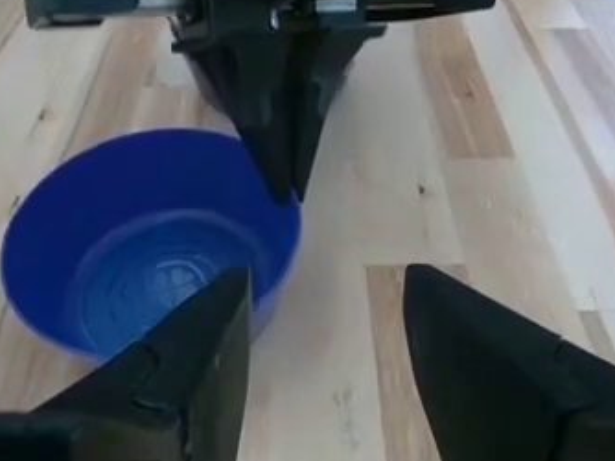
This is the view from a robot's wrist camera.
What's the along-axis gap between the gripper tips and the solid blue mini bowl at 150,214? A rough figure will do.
About 17 centimetres, forward only.
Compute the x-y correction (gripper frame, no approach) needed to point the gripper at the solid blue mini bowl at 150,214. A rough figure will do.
To line the gripper up with the solid blue mini bowl at 150,214 in its own frame, it should move 7 centimetres to the left and 5 centimetres down.
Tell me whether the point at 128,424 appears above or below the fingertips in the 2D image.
The point at 128,424 appears below the fingertips in the 2D image.
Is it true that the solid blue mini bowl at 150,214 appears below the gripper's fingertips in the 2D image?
No.
